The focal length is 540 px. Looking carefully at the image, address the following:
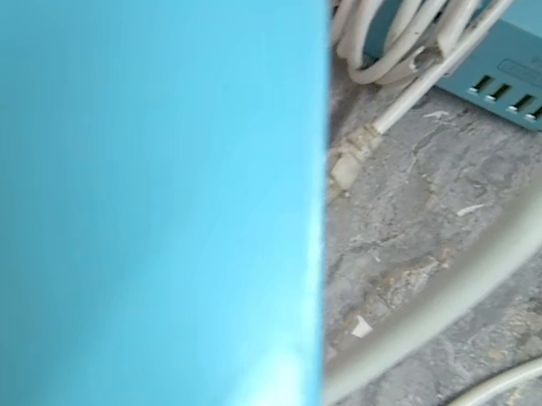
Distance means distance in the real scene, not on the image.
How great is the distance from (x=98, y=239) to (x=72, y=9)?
2.1 centimetres

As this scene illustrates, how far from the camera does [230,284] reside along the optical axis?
0.054 metres

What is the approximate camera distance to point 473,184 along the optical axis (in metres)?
0.326

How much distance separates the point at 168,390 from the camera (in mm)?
52

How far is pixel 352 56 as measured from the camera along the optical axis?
0.305 meters

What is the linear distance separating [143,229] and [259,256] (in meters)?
0.012

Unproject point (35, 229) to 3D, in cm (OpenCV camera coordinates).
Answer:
(-2.3, 0.2, 5.0)

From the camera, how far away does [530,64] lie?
304mm

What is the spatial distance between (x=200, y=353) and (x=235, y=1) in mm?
32

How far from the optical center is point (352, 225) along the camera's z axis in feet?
1.025

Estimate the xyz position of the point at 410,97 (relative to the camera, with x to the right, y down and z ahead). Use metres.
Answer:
(0.062, -0.046, 0.289)

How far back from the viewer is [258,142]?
5.4 cm

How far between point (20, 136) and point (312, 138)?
29 millimetres

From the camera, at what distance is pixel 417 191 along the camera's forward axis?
0.322 m

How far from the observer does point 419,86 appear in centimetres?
28.8

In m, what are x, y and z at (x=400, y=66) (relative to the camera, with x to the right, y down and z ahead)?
(0.058, -0.061, 0.296)
